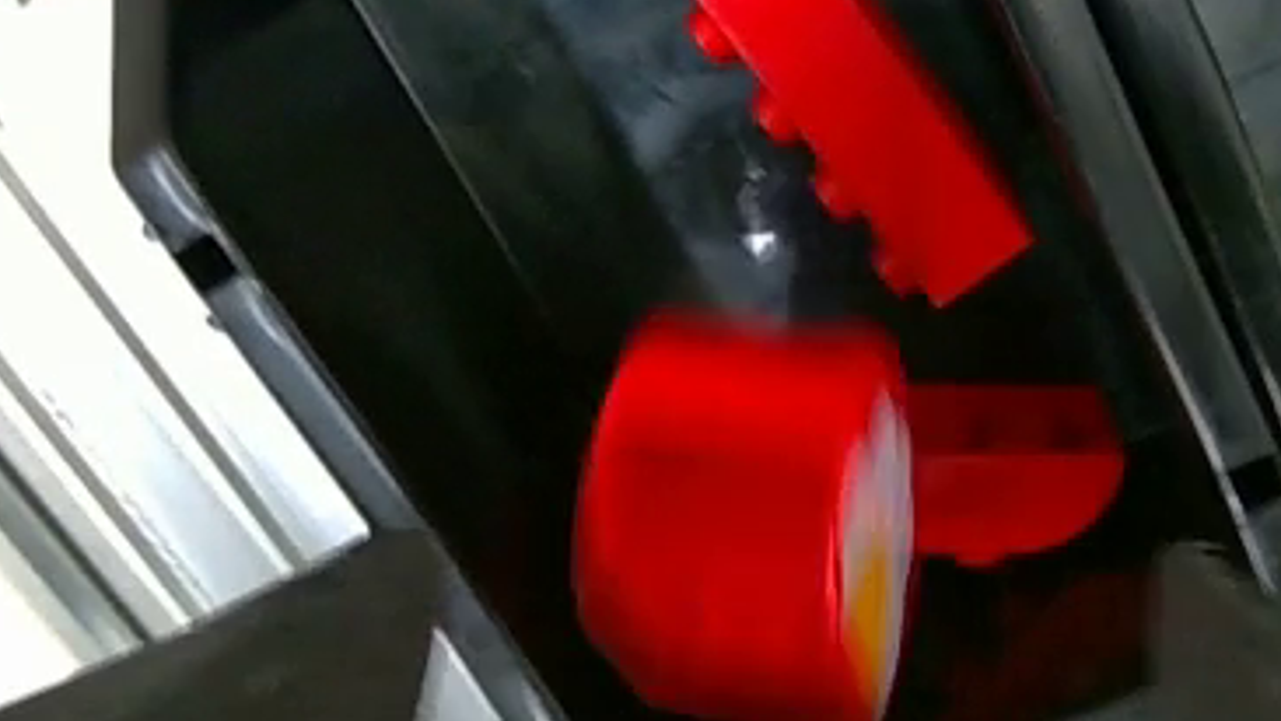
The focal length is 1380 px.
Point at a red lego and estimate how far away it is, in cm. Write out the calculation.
Pixel: (785, 12)
Opposite edges: (812, 150), (920, 67)
Span in pixels = sqrt((920 - 812)**2 + (150 - 67)**2) = 136 px
Real span ~ 2.1 cm
Depth = focal length * real span / span in pixels = 1380 * 2.1 / 136 = 21.3 cm
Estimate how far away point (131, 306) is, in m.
0.282
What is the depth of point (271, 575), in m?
0.304
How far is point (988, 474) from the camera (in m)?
0.235
